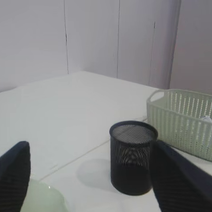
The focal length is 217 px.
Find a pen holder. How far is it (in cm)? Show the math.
Pixel: (132, 156)
Edges: (133, 121), (133, 195)
Span in pixels = 195 - 121 = 74 px
Real span ≈ 13.0 cm
Depth = focal length × real span / span in pixels = 217 × 13.0 / 74 = 38.1 cm
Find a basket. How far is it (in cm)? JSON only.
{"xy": [190, 121], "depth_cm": 44.7}
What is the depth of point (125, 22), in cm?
131.8
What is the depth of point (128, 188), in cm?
37.7
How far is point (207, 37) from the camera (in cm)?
152.9
